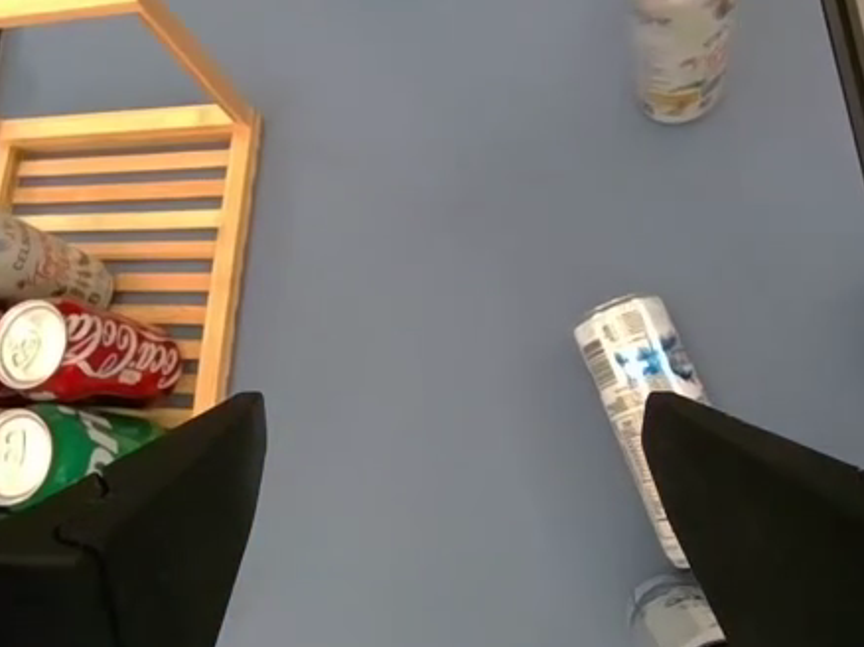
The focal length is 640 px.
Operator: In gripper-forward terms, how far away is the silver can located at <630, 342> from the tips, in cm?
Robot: About 24.7 centimeters
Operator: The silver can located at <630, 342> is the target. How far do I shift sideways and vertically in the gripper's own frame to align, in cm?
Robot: 12.5 centimeters right, 8.9 centimeters down
